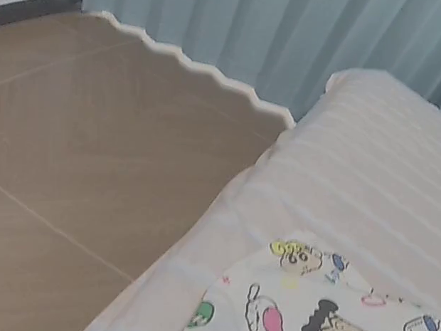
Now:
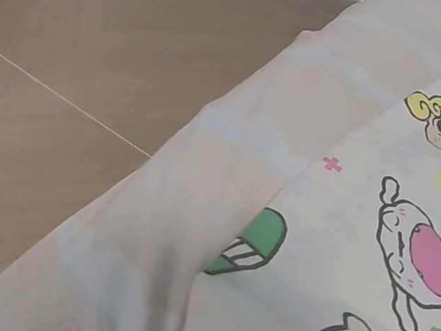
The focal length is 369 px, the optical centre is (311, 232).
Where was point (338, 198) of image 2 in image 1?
[228, 300]
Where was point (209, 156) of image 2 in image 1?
[169, 284]
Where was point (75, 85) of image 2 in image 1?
[45, 202]
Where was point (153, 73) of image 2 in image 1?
[109, 193]
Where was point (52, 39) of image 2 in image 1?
[24, 160]
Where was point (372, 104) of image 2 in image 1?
[251, 248]
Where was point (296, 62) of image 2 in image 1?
[211, 226]
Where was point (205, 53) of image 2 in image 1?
[152, 173]
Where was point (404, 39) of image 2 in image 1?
[280, 196]
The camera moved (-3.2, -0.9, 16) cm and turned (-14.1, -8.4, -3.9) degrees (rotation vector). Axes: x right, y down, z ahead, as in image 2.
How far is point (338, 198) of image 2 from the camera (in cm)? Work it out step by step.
Match in image 1: (228, 300)
Lens distortion: small
With the camera's turn undone = (228, 300) rotated by (14.1, 8.4, 3.9) degrees = (283, 204)
Shift in x = 283 - 338 = -55 px
Pixels from centre = 283 - 311 = -28 px
Depth = (focal length * move right - pixels from centre * move ahead) / shift = (369 * (-3.2) - (-28) * 16) / (-55) = (-1180.8 - (-448)) / (-55) = -732.8 / (-55) = 13.3 cm
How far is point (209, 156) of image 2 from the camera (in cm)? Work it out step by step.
Match in image 1: (169, 284)
Lens distortion: too large to triangulate
Depth by eye ≈ 12.5 cm
